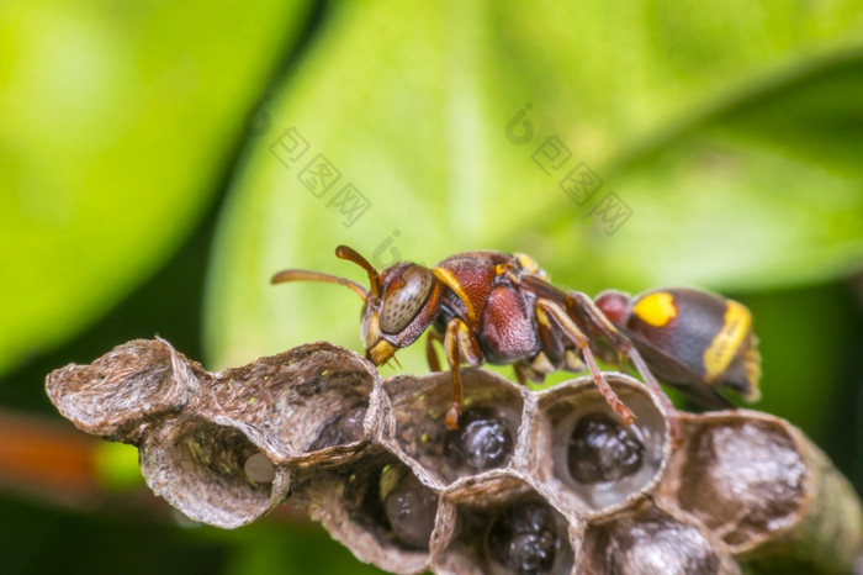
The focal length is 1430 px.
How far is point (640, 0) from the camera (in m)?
0.056
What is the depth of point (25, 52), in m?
0.052
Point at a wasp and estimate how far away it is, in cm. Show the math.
Pixel: (545, 327)
Edges: (275, 283), (756, 357)
Size in the image = √((756 − 275)² + (357 − 283)²) = 487 px
Physical size ≈ 1.6 cm
Distance = focal length × physical size / size in the image = 1430 × 1.6 / 487 = 4.7 cm
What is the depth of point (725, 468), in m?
0.041
